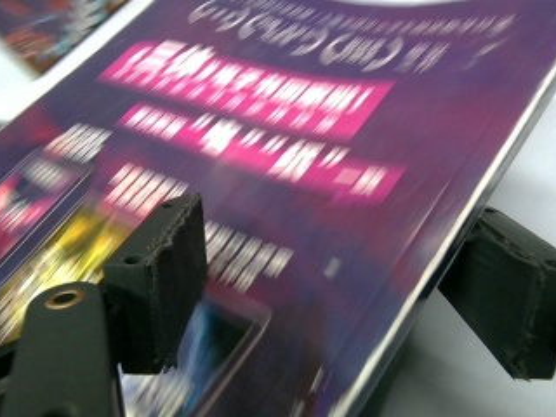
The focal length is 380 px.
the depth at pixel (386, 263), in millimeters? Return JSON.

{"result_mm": 79}

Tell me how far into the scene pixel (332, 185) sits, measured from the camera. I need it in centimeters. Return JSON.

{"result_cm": 9.4}

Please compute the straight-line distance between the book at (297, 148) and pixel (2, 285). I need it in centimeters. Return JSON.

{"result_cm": 9.3}

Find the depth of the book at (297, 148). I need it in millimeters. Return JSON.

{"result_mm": 105}

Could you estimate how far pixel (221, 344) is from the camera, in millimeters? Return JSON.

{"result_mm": 81}

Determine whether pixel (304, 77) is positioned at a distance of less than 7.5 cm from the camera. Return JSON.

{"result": false}

